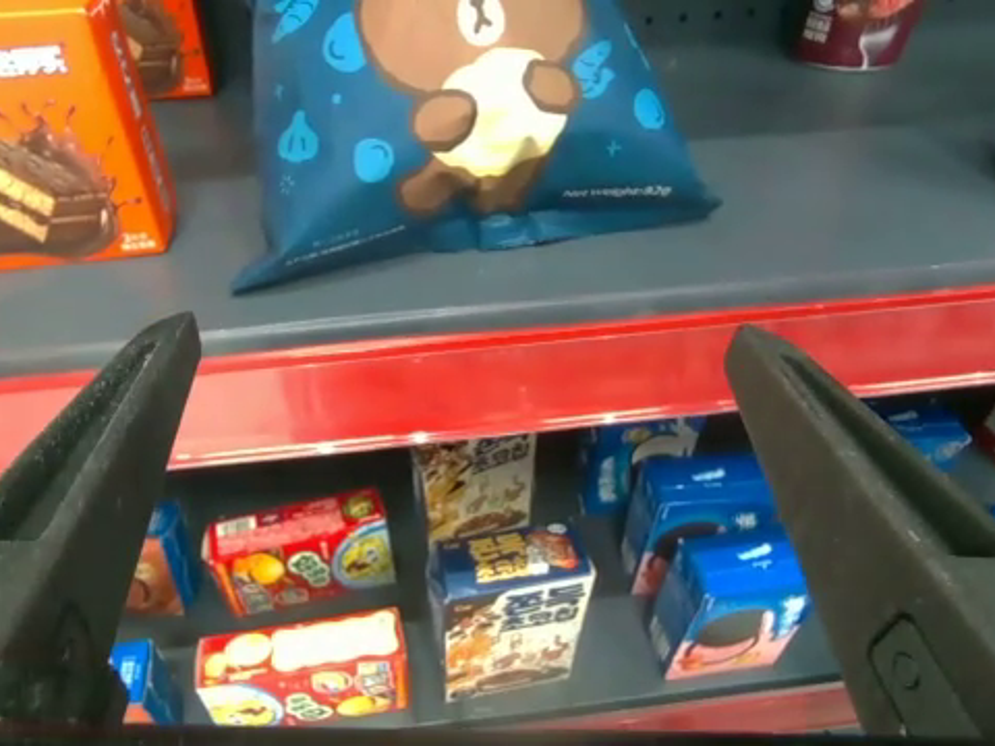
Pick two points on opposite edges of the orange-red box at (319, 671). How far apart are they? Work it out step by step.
Physical size: about 15.3 cm
Endpoints: (198, 690), (405, 658)
Apparent size = sqrt((405 - 198)^2 + (690 - 658)^2) = 209 px
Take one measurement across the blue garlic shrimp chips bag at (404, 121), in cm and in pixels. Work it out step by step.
Physical size: about 15.5 cm
Endpoints: (258, 144), (654, 82)
Apparent size = sqrt((654 - 258)^2 + (144 - 82)^2) = 401 px
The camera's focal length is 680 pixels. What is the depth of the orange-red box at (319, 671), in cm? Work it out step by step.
Distance from the camera = focal length * physical size / apparent size = 680 * 15.3 / 209 = 49.8 cm
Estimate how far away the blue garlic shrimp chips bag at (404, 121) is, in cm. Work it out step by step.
Distance from the camera = focal length * physical size / apparent size = 680 * 15.5 / 401 = 26.3 cm
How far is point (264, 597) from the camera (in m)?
0.613
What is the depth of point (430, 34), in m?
0.234
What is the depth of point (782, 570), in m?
0.498
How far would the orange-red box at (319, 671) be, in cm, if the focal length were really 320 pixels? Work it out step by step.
Distance from the camera = focal length * physical size / apparent size = 320 * 15.3 / 209 = 23.4 cm
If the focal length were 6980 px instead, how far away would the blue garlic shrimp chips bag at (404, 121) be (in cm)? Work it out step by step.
Distance from the camera = focal length * physical size / apparent size = 6980 * 15.5 / 401 = 269.8 cm
